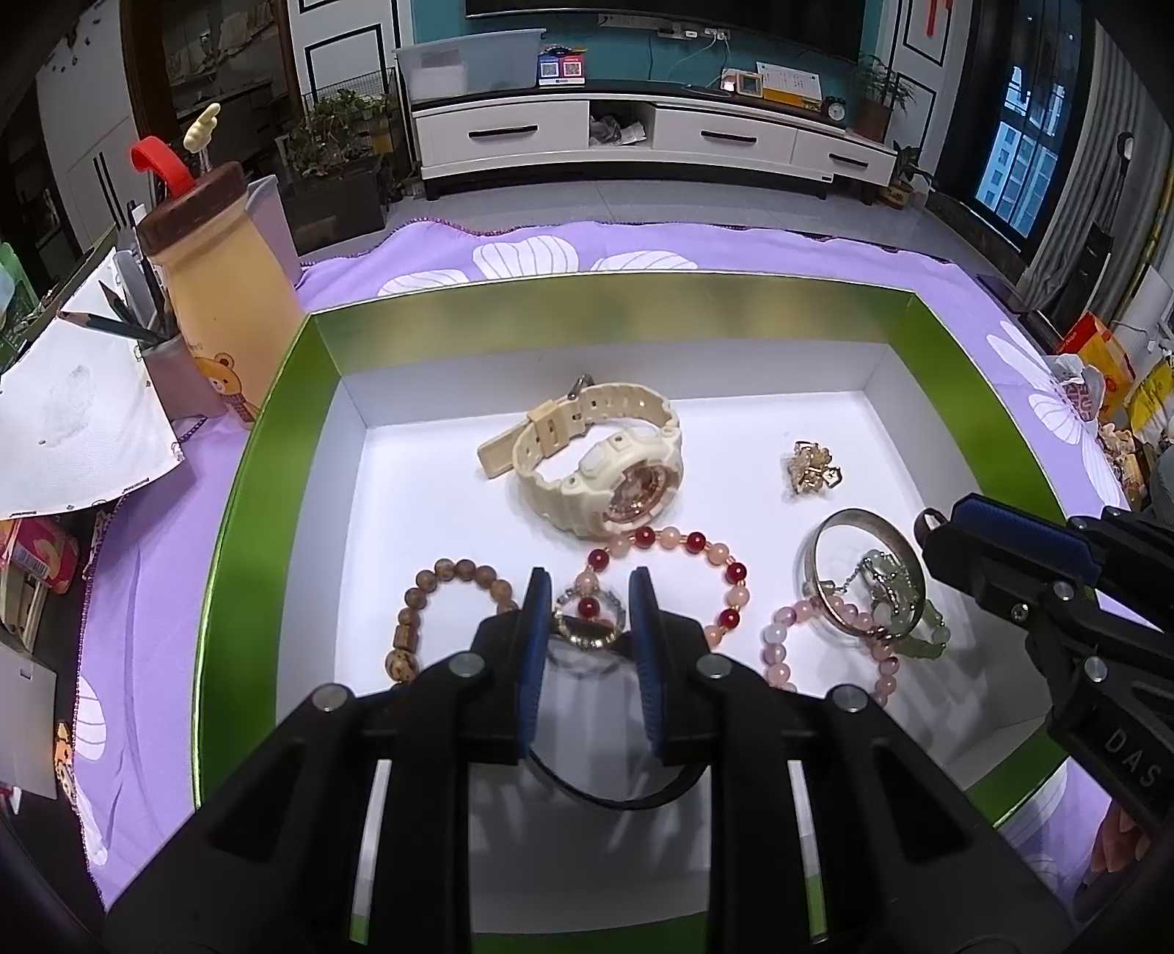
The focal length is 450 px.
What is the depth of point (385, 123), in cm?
117.8
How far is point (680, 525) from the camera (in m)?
0.176
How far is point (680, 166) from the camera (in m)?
1.432
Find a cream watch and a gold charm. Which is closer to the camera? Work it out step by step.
Cream watch: at (629, 475), depth ≈ 15.0 cm
Gold charm: at (813, 472), depth ≈ 17.6 cm
Comparison: 15.0 < 17.6
Closer: cream watch
